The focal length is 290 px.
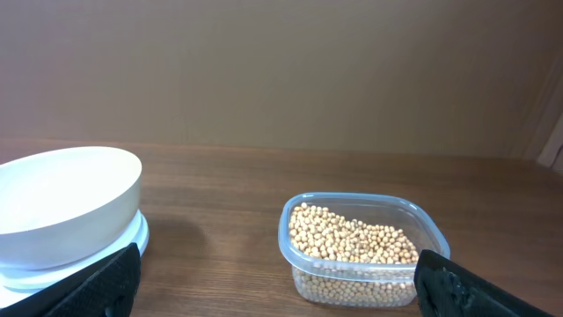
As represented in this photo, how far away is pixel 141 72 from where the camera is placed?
0.576 m

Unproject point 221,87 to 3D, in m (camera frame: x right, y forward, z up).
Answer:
(-0.117, 0.584, 0.144)

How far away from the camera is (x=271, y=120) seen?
0.612 meters

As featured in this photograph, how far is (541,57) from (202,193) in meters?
0.673

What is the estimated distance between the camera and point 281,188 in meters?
0.486

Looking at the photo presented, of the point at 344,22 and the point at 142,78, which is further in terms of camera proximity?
the point at 142,78

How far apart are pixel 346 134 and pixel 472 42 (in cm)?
28.7

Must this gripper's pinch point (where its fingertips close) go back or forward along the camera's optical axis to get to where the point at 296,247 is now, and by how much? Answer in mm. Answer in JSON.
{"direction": "forward", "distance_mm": 177}

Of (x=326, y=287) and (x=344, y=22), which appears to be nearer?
(x=326, y=287)

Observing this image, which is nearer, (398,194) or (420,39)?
(398,194)

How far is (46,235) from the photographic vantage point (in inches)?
9.22

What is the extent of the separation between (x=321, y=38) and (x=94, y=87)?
47.8cm

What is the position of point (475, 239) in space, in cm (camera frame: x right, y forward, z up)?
(26.9, 38.7, -11.1)

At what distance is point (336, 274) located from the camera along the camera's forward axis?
0.243 metres

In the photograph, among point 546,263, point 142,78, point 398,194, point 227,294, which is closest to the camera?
point 227,294

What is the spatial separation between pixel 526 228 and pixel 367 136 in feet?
1.007

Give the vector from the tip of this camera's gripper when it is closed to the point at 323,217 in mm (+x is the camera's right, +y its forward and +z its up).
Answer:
(51, 227, -33)

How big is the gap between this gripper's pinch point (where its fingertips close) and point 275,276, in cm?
24.6

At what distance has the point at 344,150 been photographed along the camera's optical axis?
637 millimetres

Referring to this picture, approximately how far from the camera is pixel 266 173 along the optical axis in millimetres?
536

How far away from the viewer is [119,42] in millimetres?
552

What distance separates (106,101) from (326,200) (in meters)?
0.533

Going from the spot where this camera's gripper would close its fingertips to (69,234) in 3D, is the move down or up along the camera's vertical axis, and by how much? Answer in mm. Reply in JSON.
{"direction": "down", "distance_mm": 32}

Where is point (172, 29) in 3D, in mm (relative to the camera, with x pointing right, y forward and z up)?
(-201, 538, 244)

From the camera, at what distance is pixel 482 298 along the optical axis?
0.065m

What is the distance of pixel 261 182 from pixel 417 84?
367 mm

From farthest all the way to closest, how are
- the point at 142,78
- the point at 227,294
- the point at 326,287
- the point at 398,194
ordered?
1. the point at 142,78
2. the point at 398,194
3. the point at 227,294
4. the point at 326,287
